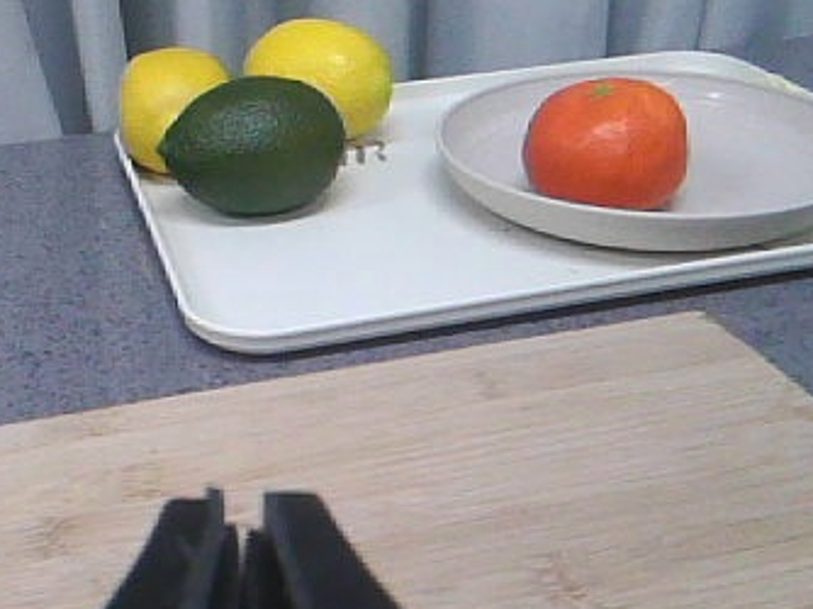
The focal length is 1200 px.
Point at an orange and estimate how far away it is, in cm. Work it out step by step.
Location: (604, 140)
Edges: (524, 143), (687, 143)
Size in the image = 687 − 524 = 163 px
Real size ≈ 6.8 cm
Distance = focal length × real size ÷ size in the image = 1200 × 6.8 ÷ 163 = 50.1 cm
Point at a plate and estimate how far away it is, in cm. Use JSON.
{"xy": [777, 159], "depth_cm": 60.2}
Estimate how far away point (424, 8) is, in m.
0.738
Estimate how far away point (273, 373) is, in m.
0.448
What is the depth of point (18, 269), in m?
0.532
